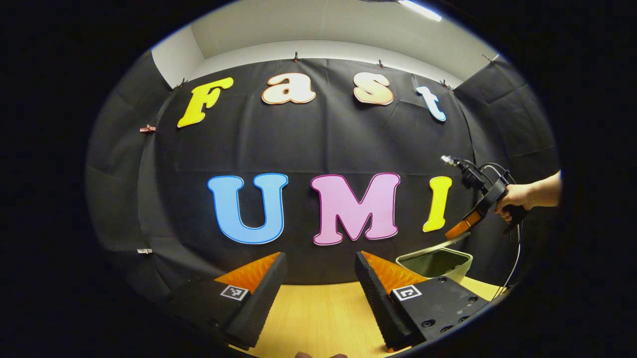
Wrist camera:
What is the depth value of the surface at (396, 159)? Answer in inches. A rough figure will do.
23
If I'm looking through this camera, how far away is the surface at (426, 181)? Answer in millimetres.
585
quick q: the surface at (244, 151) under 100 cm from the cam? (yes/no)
yes
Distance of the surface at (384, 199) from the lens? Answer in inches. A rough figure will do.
23
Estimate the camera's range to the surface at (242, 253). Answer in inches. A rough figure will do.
23
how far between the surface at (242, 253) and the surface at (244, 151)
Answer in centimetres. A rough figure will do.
49
